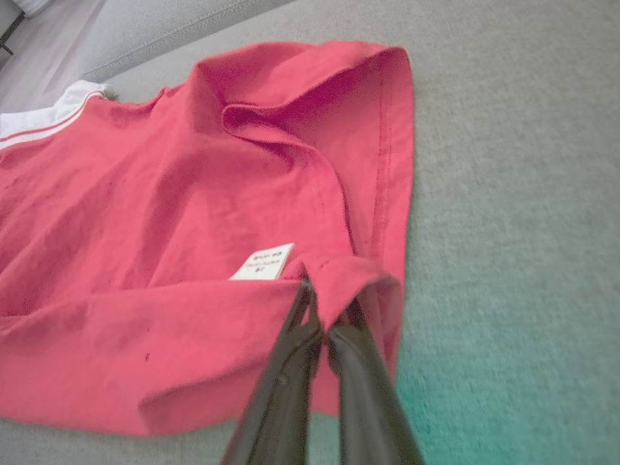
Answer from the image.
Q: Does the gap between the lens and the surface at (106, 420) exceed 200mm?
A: No
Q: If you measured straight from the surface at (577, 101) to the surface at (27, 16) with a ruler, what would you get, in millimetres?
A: 3968mm
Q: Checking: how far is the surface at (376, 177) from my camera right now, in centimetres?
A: 15.9cm
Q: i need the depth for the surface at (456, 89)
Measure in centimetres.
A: 17.6cm
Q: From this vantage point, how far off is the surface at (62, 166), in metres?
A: 0.266m
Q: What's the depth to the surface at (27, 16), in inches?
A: 106.7in
